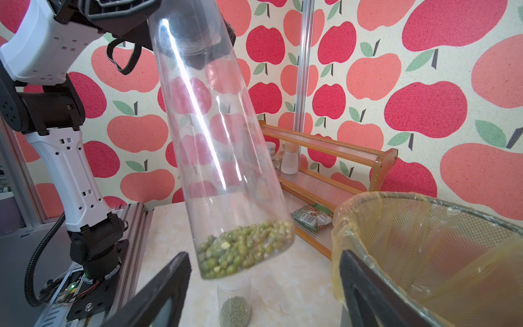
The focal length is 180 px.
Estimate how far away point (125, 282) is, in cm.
44.7
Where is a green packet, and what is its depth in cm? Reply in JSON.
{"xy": [309, 217], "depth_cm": 62.6}
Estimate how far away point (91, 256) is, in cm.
38.4
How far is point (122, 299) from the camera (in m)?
0.410
